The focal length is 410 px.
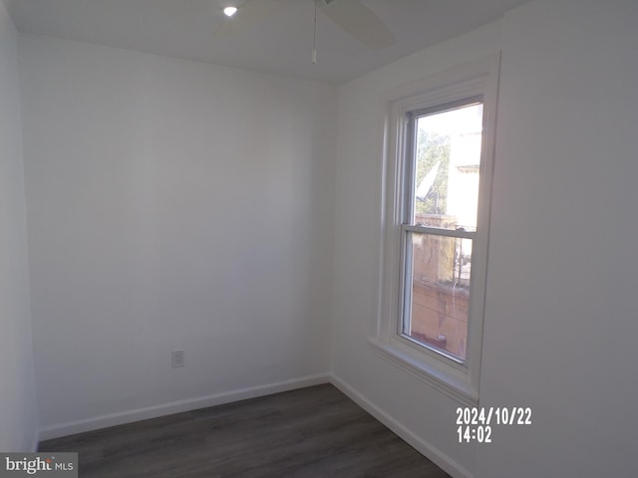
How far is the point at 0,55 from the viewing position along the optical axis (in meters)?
1.88

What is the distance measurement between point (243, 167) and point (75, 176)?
1.09 meters

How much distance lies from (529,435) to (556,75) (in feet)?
5.27

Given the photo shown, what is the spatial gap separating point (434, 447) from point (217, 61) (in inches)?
113

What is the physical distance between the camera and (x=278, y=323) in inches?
129

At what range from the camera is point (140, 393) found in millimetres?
2828

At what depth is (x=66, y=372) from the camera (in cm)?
259

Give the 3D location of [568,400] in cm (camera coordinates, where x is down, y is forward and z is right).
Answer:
(68, 171, 105)

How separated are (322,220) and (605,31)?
7.29 feet

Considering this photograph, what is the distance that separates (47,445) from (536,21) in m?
3.51

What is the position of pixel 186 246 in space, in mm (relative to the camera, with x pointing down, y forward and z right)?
(53, 2895, -935)

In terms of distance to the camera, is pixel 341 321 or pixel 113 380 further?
pixel 341 321

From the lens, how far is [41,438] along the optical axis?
2.53 m

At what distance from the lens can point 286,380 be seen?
11.0 ft

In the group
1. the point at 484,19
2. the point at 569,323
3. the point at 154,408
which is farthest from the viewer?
the point at 154,408

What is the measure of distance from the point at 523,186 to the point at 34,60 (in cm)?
277

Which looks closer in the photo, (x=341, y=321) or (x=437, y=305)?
(x=437, y=305)

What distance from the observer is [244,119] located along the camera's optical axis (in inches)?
119

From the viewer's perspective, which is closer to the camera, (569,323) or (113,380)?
(569,323)

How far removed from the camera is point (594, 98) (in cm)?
161

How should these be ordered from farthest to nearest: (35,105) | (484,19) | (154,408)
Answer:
(154,408) → (35,105) → (484,19)

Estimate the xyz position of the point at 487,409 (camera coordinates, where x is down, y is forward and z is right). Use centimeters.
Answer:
(87, 208, 86)

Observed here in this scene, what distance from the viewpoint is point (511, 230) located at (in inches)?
76.4
